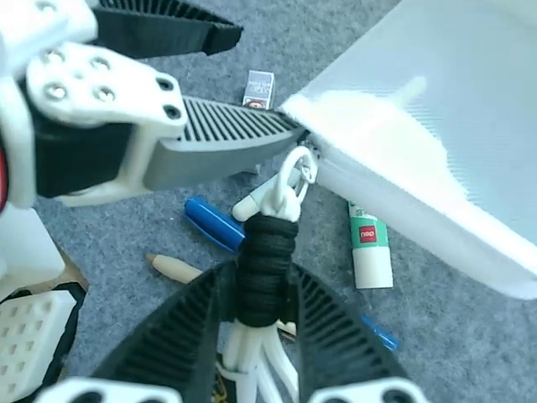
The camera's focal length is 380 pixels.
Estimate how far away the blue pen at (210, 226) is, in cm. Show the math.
Physical size ≈ 1.6 cm
Endpoints: (205, 235), (220, 212)
Apparent size = √((220 − 205)² + (235 − 212)²) = 27 px
Distance from the camera = focal length × physical size ÷ apparent size = 380 × 1.6 ÷ 27 = 22.5 cm
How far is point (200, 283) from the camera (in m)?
0.112
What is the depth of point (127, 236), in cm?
22.2
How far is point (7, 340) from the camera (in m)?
0.193
